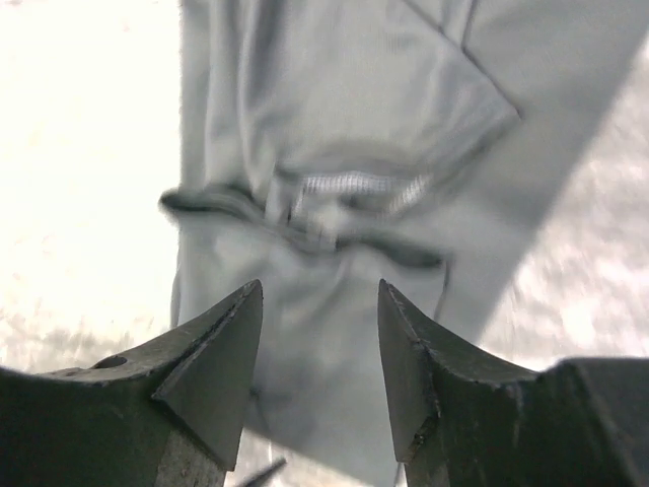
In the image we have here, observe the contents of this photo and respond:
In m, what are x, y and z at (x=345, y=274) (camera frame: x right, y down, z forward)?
(0.008, 0.021, 0.252)

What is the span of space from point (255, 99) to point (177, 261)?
0.452ft

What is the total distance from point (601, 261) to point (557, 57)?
101mm

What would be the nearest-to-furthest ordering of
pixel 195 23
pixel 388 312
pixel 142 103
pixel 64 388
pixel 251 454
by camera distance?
pixel 64 388, pixel 388 312, pixel 195 23, pixel 142 103, pixel 251 454

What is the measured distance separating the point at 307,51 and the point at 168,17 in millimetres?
89

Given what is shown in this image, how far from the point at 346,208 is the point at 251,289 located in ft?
0.373

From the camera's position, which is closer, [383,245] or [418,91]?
[418,91]

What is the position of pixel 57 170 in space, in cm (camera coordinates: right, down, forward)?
(-21.4, -5.5, 30.6)

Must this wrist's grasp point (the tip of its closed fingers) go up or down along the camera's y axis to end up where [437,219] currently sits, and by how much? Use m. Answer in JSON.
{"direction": "up", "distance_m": 0.030}

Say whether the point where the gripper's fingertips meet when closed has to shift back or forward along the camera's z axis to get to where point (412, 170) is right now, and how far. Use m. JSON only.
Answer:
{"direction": "forward", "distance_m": 0.064}

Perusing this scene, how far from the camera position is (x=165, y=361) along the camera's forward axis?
2.96 inches

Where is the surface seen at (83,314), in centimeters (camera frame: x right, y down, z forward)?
(-23.0, 6.7, 36.4)

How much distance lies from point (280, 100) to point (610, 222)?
181 millimetres

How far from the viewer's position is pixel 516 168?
0.196 meters

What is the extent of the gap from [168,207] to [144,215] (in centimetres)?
2.6

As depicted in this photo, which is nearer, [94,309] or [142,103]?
[142,103]

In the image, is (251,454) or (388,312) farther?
(251,454)

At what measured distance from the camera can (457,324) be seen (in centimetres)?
23.8

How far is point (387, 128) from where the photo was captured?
0.210m

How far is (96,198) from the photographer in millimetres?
302

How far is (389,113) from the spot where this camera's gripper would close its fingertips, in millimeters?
108

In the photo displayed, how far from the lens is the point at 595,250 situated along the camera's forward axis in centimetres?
19.7

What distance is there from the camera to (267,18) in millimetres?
210

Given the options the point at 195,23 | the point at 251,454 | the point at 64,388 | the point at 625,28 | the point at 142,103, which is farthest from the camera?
the point at 251,454

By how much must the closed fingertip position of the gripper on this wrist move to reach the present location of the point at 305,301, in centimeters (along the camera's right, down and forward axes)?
(-1.3, 2.2, 12.1)

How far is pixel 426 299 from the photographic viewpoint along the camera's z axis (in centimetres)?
23.9

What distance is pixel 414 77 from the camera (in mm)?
196
